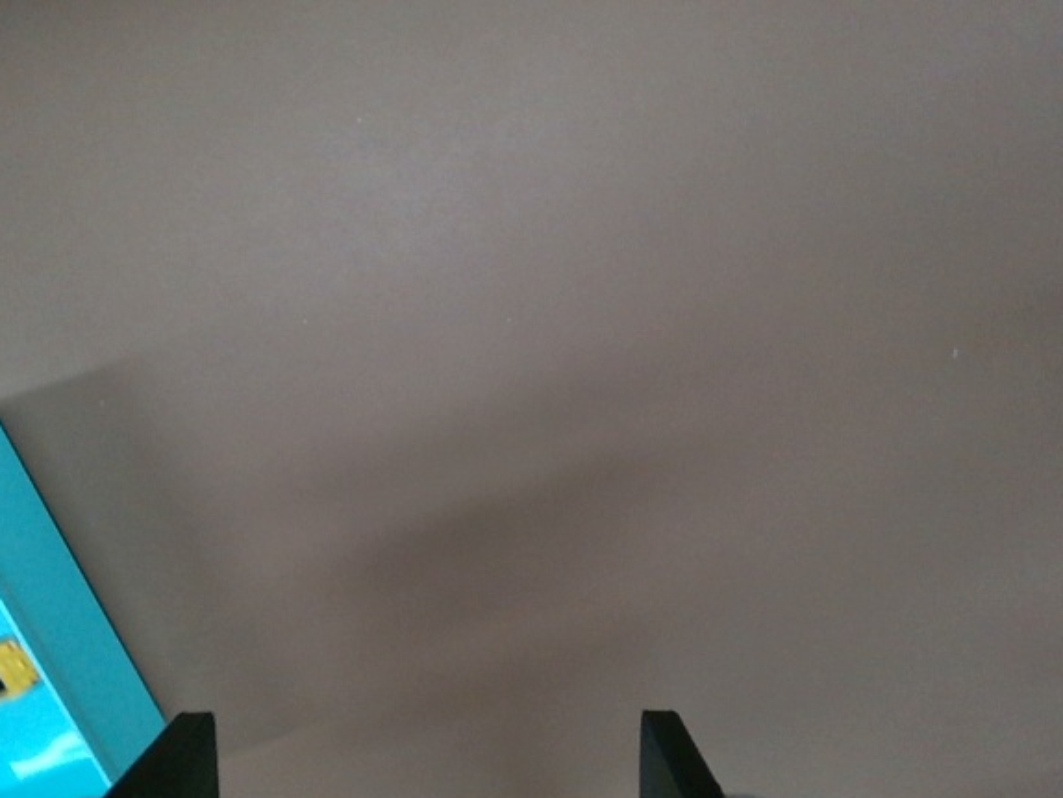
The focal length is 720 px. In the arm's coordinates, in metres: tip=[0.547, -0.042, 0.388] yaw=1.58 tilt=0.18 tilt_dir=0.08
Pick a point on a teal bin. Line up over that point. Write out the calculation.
Teal bin: at (76, 723)
Where the gripper would land: (455, 397)
Gap right in the picture ≈ -0.265 m
Gap up in the picture ≈ -0.201 m
Picture right, in the arm's axes = (cos(yaw), sin(yaw)) = (cos(1.58), sin(1.58)) = (-0.009, 1.000)
Picture up, in the arm's axes = (-sin(yaw), cos(yaw)) = (-1.000, -0.009)
Move = gap right × picture right + gap up × picture up = -0.265 × (-0.009, 1.000) + (-0.201) × (-1.000, -0.009) = (0.203, -0.263) m
Target = tip + move = (0.547, -0.042) + (0.203, -0.263) = (0.750, -0.305) m
Distance to move = √(0.203² + (-0.263)²) = 0.332 m
Lined up to begin with (within 0.02 m)? 0.332 ≥ 0.02, so no
